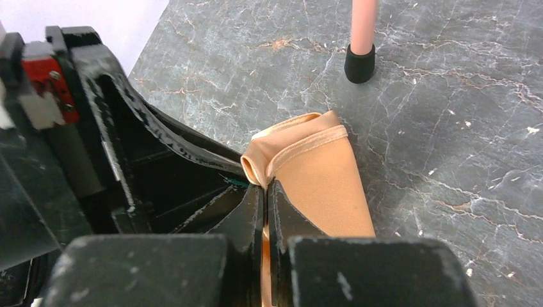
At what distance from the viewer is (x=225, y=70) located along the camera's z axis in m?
0.298

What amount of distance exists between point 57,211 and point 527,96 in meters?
0.208

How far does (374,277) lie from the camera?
31 millimetres

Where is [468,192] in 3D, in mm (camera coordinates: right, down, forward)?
(105, 20, 145)

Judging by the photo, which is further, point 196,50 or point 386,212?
point 196,50

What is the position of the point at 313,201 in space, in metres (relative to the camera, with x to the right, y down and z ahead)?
(0.024, 0.026, 0.154)

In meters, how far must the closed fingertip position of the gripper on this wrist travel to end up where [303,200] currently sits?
0.022

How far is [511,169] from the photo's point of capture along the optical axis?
13.7cm

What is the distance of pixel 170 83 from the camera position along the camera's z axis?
14.43 inches

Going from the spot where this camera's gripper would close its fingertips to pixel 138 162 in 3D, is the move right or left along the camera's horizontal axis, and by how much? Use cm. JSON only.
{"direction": "left", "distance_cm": 4.8}

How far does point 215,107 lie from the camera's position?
29.6 cm

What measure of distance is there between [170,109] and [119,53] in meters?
0.238

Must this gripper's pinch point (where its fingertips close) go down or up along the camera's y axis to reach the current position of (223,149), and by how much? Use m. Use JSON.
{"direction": "up", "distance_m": 0.020}

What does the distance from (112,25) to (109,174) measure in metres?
0.473

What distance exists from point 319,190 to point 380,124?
66 mm

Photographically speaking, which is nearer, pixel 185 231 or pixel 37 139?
pixel 37 139

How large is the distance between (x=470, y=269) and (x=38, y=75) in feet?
0.638

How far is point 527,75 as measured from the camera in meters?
0.140

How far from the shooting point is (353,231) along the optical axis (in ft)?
0.509

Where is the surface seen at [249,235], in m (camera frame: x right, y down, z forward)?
(-0.006, 0.022, 0.077)

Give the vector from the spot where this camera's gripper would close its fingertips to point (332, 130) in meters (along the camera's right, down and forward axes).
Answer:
(0.038, -0.031, 0.014)

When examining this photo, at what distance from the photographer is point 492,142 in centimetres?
14.3

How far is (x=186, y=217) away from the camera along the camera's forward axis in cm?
12.9

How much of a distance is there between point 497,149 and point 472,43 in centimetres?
6.4

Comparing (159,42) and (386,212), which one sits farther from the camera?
(159,42)

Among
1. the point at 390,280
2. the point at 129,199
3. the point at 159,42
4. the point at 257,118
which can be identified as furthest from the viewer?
the point at 159,42

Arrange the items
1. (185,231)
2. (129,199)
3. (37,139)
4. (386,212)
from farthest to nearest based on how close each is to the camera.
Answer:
(386,212) → (185,231) → (129,199) → (37,139)
